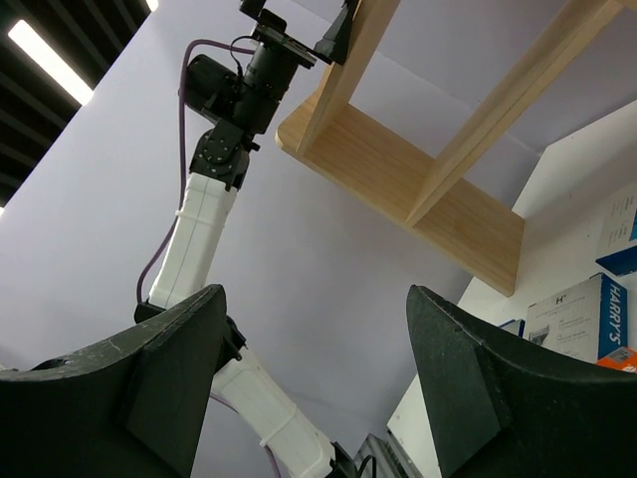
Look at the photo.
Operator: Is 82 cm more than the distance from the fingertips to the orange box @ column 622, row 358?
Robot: Yes.
